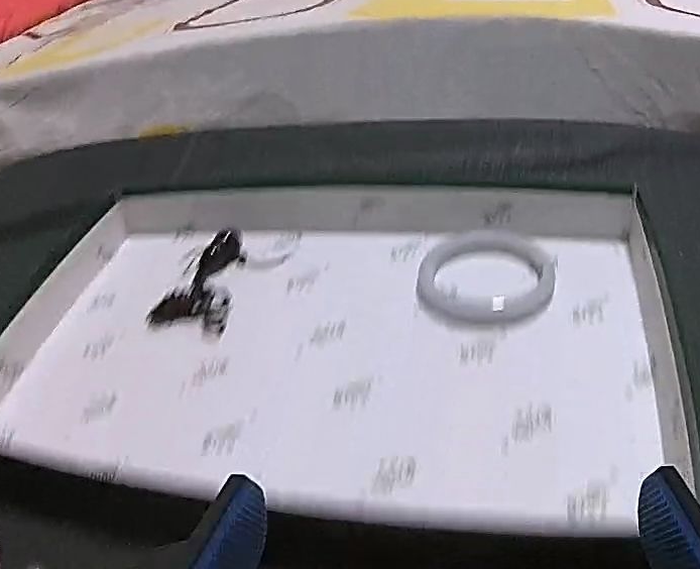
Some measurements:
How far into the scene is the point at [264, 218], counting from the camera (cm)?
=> 37.0
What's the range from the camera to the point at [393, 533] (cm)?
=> 17.5
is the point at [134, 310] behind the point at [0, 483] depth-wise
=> yep
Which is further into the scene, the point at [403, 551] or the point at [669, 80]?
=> point at [669, 80]
